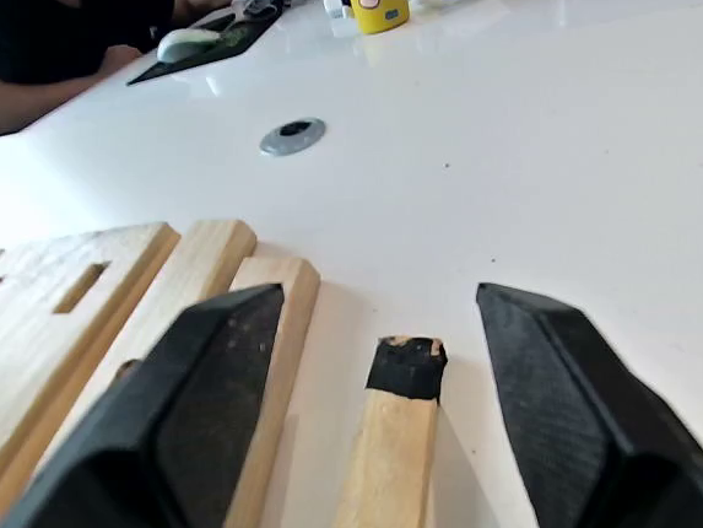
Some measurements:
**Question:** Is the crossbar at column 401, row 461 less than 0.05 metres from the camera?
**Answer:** no

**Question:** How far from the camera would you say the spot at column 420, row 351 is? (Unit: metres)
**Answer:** 0.131 metres.

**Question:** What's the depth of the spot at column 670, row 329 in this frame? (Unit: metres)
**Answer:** Around 0.122 metres.

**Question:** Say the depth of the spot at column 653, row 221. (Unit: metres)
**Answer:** Depth: 0.157 metres.

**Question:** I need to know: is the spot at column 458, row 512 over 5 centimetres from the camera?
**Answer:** yes

